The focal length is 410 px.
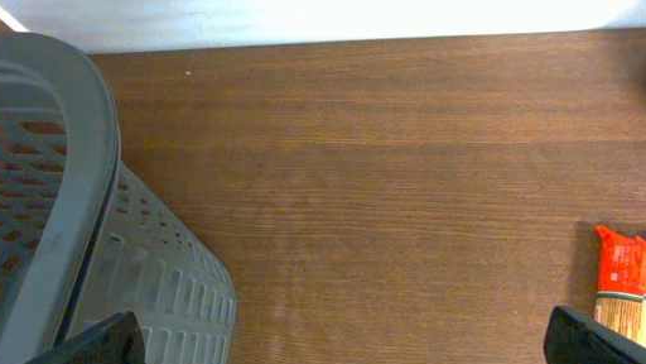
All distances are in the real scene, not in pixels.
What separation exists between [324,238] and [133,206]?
0.24 meters

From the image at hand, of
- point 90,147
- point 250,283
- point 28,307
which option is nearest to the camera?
point 28,307

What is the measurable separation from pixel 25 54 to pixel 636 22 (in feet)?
1.88

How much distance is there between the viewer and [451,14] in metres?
0.47

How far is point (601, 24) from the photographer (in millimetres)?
458

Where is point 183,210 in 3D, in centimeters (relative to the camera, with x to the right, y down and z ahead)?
(-15.5, 3.2, 46.7)

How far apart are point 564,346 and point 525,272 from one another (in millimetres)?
327

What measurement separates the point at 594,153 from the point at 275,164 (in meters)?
0.34

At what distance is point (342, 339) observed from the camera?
0.38 meters

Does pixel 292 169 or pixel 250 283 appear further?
pixel 292 169

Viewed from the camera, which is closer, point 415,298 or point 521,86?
point 415,298

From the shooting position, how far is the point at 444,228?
15.99 inches

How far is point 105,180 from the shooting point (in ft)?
0.53

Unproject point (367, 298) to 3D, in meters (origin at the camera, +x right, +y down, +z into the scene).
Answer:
(0.044, 0.112, 0.392)

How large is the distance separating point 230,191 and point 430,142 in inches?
9.04

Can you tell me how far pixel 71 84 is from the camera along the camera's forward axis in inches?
7.11

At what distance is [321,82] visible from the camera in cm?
50.4

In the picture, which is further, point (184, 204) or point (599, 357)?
point (184, 204)

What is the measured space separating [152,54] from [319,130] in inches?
10.66

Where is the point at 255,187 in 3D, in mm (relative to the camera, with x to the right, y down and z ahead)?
(-74, 6, 462)

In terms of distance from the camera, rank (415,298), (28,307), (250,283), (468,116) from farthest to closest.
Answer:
(468,116)
(250,283)
(415,298)
(28,307)

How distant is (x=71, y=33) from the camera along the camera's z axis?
1.871 ft

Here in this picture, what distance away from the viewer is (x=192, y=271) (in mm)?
285
